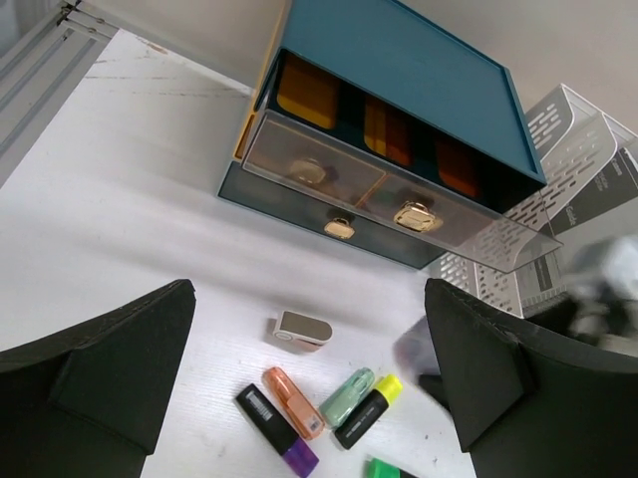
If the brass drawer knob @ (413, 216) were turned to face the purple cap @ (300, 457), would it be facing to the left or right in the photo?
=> left
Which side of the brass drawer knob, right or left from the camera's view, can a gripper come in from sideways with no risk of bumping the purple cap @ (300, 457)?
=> right
